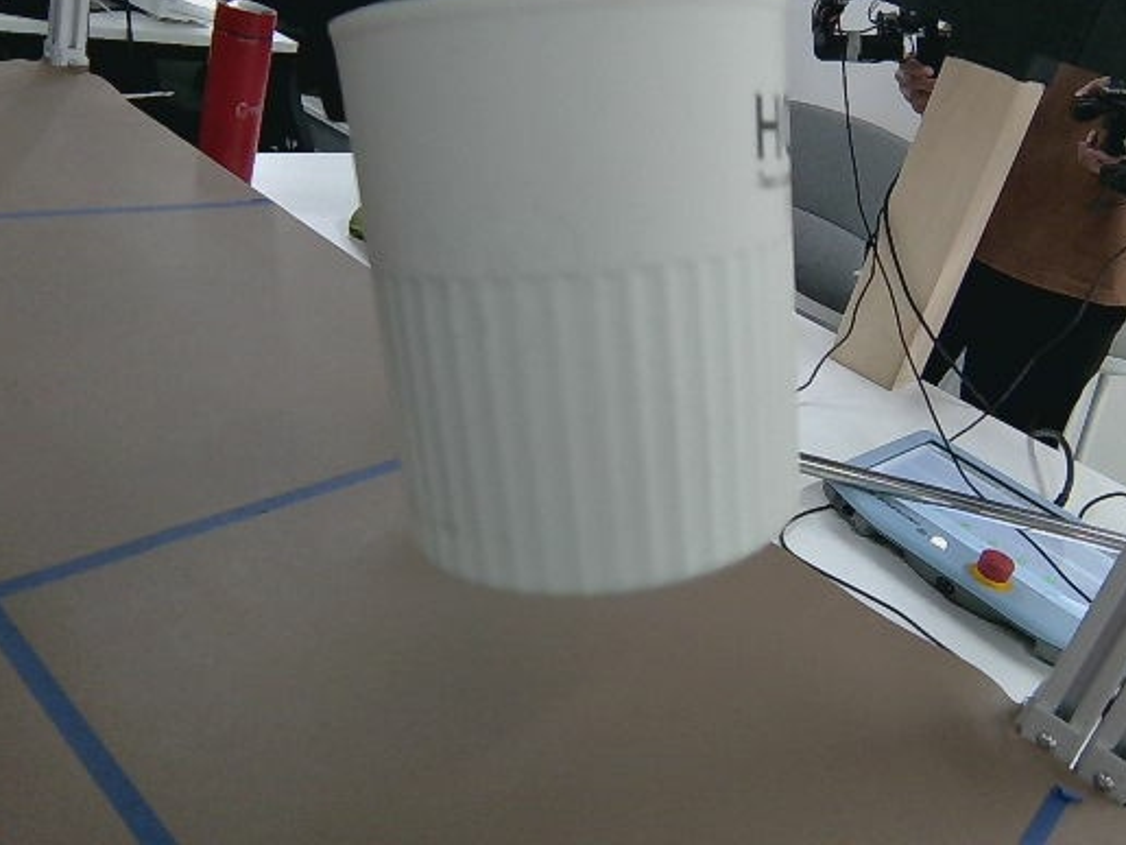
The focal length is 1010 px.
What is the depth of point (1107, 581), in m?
0.515
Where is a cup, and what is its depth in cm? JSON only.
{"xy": [570, 147], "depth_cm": 15.7}
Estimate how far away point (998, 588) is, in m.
0.835
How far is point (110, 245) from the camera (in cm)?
78.5
